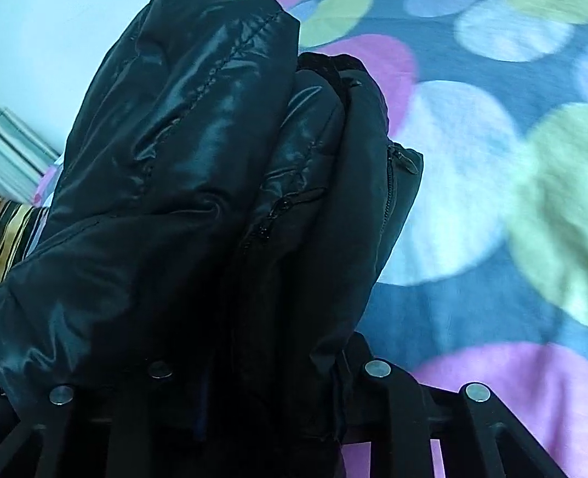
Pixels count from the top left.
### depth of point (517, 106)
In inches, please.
It's 5 in away.

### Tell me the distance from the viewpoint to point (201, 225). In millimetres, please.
Point (201, 225) sits about 91 mm away.

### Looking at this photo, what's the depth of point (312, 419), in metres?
It's about 0.08 m away.

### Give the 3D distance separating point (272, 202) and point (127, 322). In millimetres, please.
Roughly 54 mm in a straight line.

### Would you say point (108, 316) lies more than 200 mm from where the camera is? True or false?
false

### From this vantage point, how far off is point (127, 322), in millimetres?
79 mm.

